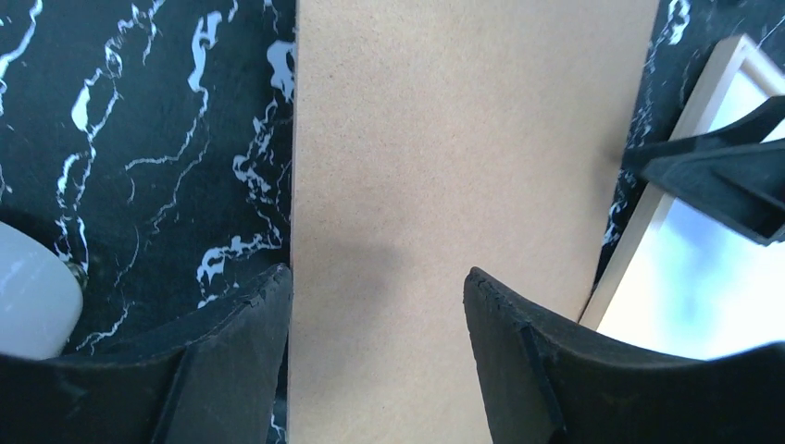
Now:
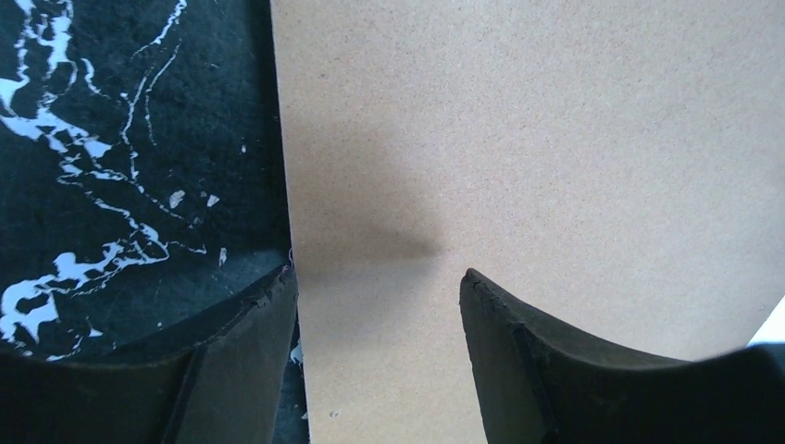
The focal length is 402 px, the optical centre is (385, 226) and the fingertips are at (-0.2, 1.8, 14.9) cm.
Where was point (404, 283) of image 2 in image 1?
[381, 284]
